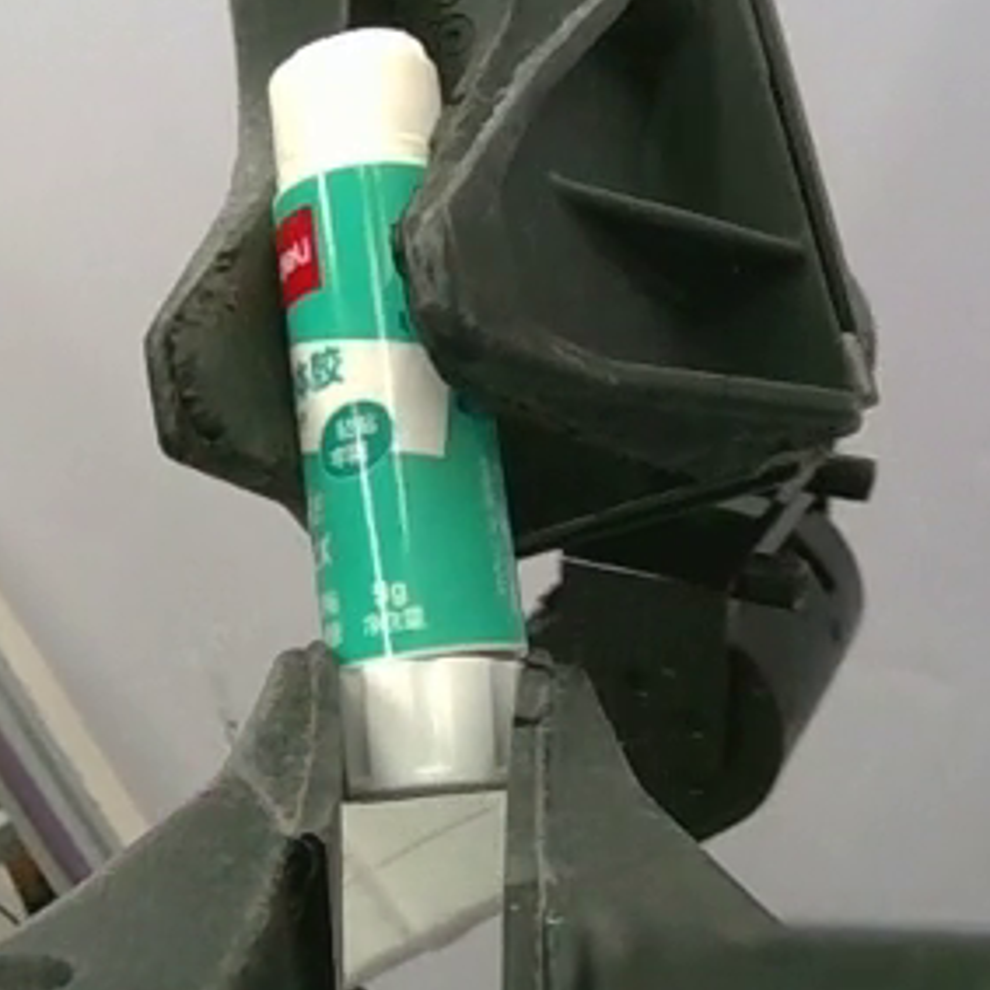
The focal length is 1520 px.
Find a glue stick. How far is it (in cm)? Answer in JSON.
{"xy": [386, 446], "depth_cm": 13.5}
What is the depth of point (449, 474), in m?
0.136
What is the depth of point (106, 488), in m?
0.765
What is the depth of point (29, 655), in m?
0.800
